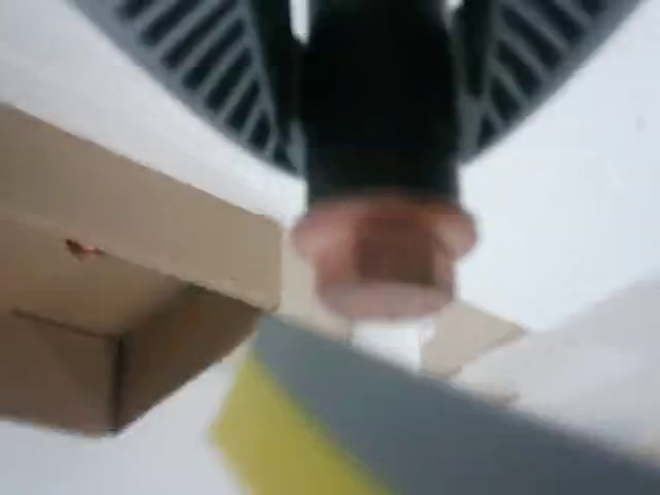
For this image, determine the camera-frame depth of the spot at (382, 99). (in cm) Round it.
11 cm.
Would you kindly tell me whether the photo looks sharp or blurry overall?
Blurry overall
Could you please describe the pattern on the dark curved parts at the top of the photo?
Ribbed, with evenly spaced slats
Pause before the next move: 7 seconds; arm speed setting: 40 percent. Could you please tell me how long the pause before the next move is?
The pause before the next move is 7 seconds.
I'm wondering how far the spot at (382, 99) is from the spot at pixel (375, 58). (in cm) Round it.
1 cm.
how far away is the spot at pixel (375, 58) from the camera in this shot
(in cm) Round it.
11 cm.
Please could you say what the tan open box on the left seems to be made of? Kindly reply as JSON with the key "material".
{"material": "cardboard"}
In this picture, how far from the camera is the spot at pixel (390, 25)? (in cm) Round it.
11 cm.
